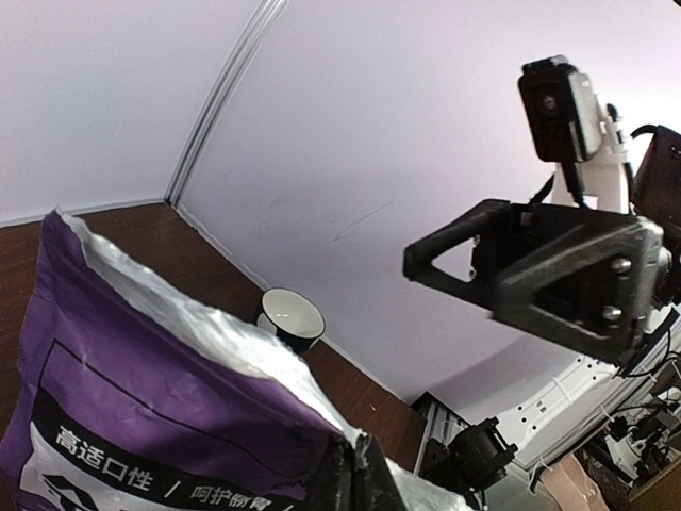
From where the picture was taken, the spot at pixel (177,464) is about 0.10 m away.
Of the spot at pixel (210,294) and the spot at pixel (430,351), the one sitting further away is the spot at pixel (430,351).
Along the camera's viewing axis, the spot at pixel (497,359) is 0.62 m out.
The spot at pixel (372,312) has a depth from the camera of 0.67 m.
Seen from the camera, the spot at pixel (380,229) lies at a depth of 0.64 m.
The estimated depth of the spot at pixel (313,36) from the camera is 0.59 m.
